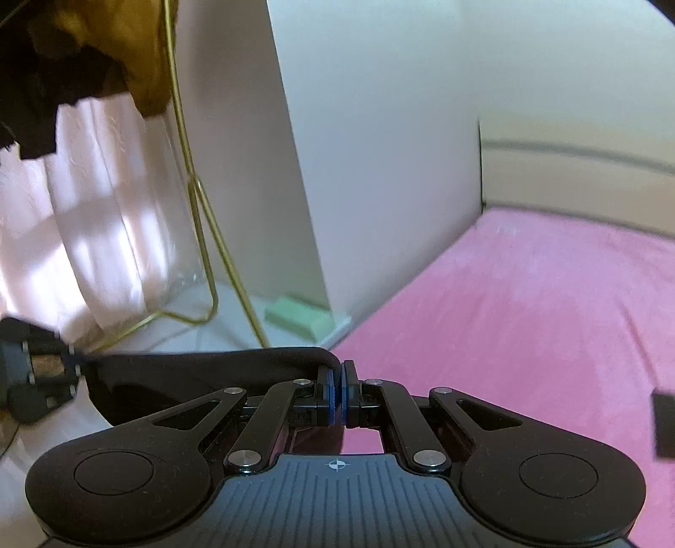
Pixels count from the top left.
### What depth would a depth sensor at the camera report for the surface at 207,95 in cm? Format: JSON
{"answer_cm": 69.8}

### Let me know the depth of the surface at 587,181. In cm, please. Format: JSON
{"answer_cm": 99.8}

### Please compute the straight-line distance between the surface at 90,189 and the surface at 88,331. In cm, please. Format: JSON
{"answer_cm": 53.0}

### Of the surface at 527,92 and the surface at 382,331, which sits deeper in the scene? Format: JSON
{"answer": "surface at 527,92"}

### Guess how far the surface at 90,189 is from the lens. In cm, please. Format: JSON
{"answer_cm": 78.7}

